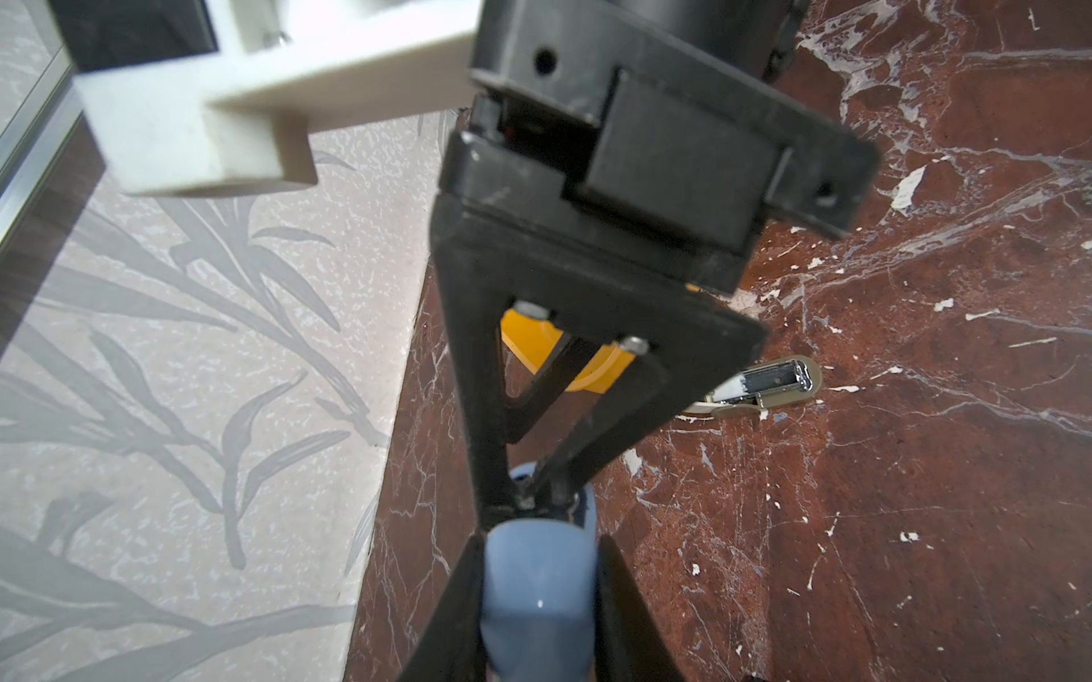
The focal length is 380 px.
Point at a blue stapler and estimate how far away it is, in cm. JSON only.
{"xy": [534, 602], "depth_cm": 7.3}
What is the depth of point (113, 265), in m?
0.386
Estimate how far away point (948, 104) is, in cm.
23.7
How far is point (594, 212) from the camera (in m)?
0.063
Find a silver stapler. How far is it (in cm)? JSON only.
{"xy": [768, 381], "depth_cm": 24.3}
